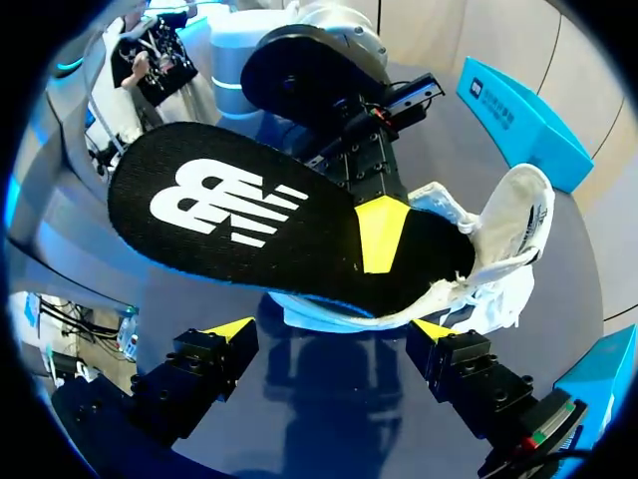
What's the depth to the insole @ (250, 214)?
6.9 centimetres
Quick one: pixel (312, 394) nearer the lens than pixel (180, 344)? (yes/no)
no
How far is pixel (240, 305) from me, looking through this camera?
20.8 centimetres
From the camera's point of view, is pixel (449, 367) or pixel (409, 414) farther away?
pixel (409, 414)
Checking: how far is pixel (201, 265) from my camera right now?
5.5 centimetres
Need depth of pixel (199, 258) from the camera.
5.5 centimetres
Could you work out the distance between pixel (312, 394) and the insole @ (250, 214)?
18.7 centimetres
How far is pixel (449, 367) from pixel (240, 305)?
20.6 centimetres
